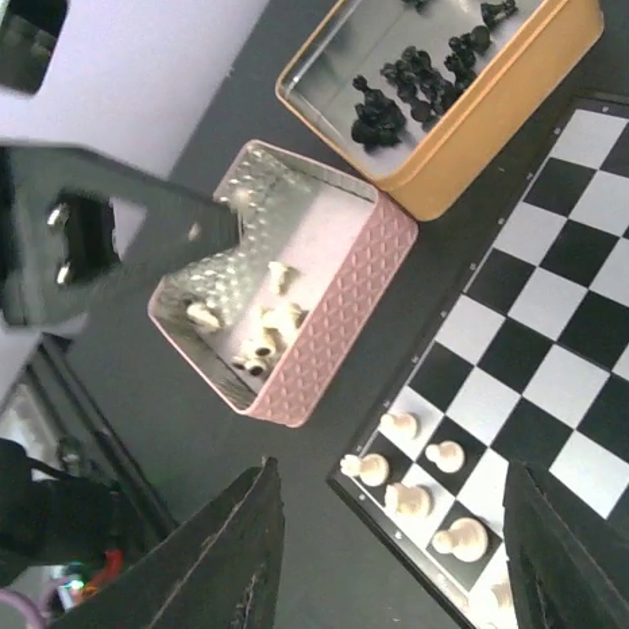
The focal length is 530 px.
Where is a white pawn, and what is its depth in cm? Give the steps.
Location: (466, 540)
Endpoints: (450, 554), (479, 524)
Size in pixels = sqrt((479 - 450)^2 + (554 - 524)^2) = 42 px
Actual size: about 2.0 cm
Distance from the camera = focal length * actual size / size in pixels = 530 * 2.0 / 42 = 25.2 cm
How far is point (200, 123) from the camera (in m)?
0.604
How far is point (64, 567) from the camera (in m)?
0.458
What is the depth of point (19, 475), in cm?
36.3
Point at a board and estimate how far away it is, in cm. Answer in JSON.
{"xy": [621, 348], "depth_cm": 25.1}
